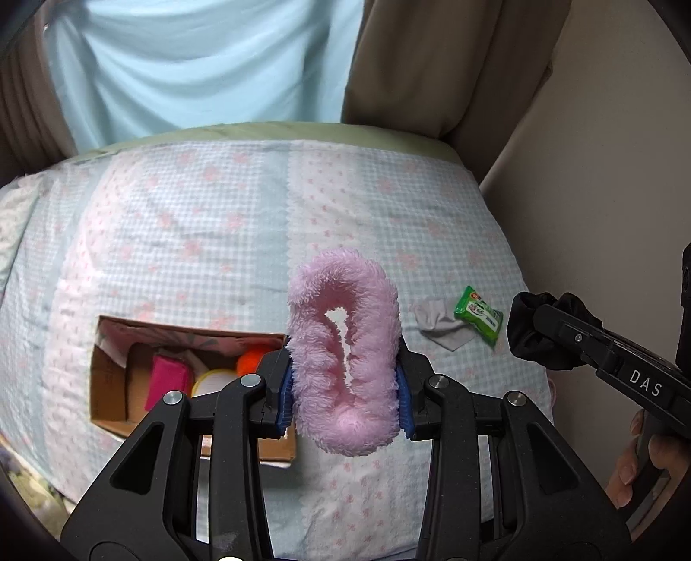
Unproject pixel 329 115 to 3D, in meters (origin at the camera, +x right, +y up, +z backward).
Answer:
(-0.063, 0.572, -0.906)

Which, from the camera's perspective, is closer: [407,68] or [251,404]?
[251,404]

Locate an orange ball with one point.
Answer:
[253,360]

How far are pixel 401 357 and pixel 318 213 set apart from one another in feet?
1.590

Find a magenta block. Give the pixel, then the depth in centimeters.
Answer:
(169, 380), 30.3 centimeters

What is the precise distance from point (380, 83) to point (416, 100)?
11.8 centimetres

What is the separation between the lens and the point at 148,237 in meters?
0.455

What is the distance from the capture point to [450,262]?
1.773 ft

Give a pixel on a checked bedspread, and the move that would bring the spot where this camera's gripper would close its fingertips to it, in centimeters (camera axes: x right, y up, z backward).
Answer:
[194,241], offset (-30.3, 8.0, -34.0)

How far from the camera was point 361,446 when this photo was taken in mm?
73

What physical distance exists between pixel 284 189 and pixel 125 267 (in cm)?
39.5

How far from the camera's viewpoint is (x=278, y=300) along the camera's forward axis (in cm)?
45.0

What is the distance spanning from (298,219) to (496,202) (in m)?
0.717

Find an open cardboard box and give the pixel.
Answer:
(108, 388)

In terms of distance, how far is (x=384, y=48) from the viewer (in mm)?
528

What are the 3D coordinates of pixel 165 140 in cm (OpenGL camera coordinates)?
(-53.4, 36.7, -59.2)

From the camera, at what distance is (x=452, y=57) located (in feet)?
1.668

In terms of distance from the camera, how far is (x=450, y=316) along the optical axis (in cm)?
47.4

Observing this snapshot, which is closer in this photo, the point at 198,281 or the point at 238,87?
the point at 198,281

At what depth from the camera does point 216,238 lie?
0.482 m

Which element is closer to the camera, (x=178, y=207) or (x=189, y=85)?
(x=178, y=207)
